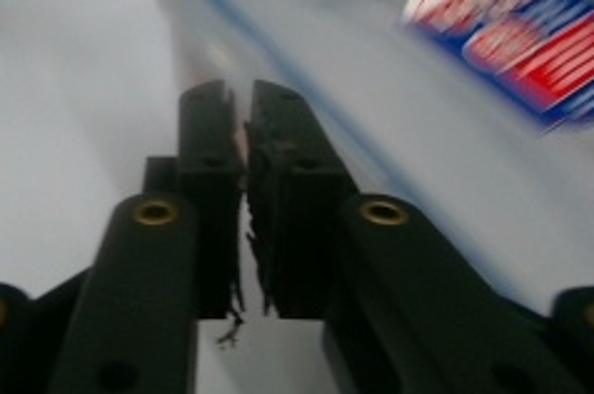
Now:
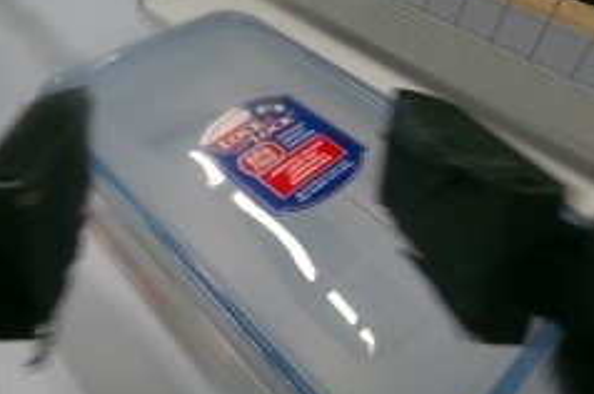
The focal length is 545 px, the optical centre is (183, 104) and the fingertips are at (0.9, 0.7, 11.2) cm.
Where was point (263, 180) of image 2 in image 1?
[507, 81]
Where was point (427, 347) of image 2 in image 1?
out of view
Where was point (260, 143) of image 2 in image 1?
[499, 21]
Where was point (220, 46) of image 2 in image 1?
out of view
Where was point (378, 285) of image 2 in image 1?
out of view
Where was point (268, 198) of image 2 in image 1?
[518, 109]
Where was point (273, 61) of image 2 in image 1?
out of view
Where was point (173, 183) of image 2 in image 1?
[368, 72]
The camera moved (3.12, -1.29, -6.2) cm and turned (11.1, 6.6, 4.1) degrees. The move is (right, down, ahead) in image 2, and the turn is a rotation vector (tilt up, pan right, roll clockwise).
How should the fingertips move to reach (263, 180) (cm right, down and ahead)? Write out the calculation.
In image 1: (507, 81)
Lens distortion: small
Corrected for the turn = (507, 81) rotated by (-11.1, -6.6, -4.1) degrees = (430, 166)
Disparity in x = 430 - 263 = 167 px
Pixels from centre = 430 - 183 = 247 px
Depth = (focal length * move right - pixels from centre * move ahead) / disparity = (545 * 3.12 - 247 * (-6.2)) / 167 = (1700.4 - (-1531.4)) / 167 = 3231.8 / 167 = 19.4 cm
Right of the camera = (x - centre x) * depth / focal length = (263 - 183) * 19.4 / 545 = 2.8 cm
Down from the camera = (y - centre y) * depth / focal length = (180 - 104) * 19.4 / 545 = 2.7 cm
Offset = (right, down, depth) - fingertips = (2.8, 2.7, 19.4) - (0.9, 0.7, 11.2) = (1.9, 2.0, 8.2) cm
Is that point where the fingertips would close? no
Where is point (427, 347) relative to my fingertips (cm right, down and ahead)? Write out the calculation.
In image 1: out of view, so can't triangulate
Depth ~ 14.7 cm
Right of the camera = (x - centre x) * depth / focal length = (427 - 183) * 14.7 / 545 = 6.6 cm
Down from the camera = (y - centre y) * depth / focal length = (347 - 104) * 14.7 / 545 = 6.6 cm
Offset = (right, down, depth) - fingertips = (6.6, 6.6, 14.7) - (0.9, 0.7, 11.2) = (5.7, 5.9, 3.5) cm
Is that point where the fingertips would close? no
